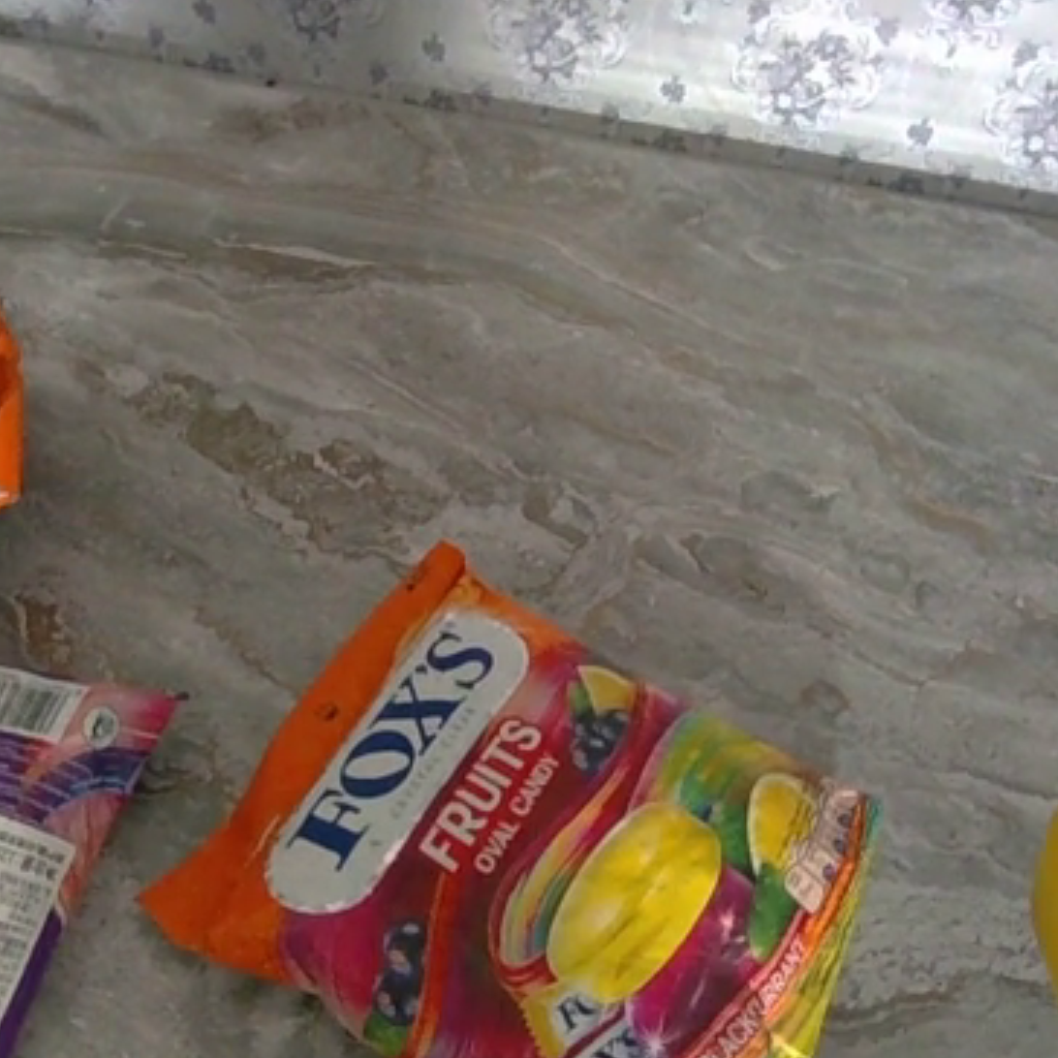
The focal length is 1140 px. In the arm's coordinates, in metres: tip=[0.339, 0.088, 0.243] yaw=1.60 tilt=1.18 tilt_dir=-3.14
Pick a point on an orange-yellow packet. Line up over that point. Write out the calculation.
Orange-yellow packet: at (553, 841)
Spot straight below the gripper: below the picture
Offset right in the picture ≈ 0.029 m
Offset up in the picture ≈ 0.080 m
Picture right, in the arm's axes = (cos(yaw), sin(yaw)) = (cos(1.60), sin(1.60)) = (-0.029, 1.000)
Picture up, in the arm's axes = (-sin(yaw), cos(yaw)) = (-1.000, -0.029)
Move = offset right * picture right + offset up * picture up = 0.029 * (-0.029, 1.000) + 0.080 * (-1.000, -0.029) = (-0.081, 0.027) m
Goal = tip + move = (0.339, 0.088) + (-0.081, 0.027) = (0.258, 0.115) m
Distance to move = sqrt((-0.081)^2 + 0.027^2) = 0.085 m
Lined up already (within 0.02 m)? 0.085 >= 0.02, so no
